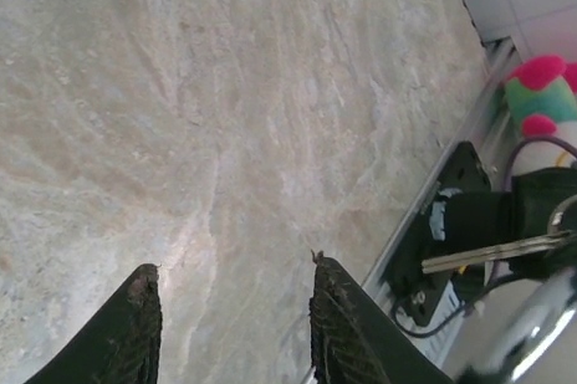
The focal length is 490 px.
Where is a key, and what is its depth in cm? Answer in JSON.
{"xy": [547, 241], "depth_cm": 35.6}
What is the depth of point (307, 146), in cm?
37.8
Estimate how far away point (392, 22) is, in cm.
47.6
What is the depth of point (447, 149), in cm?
50.4
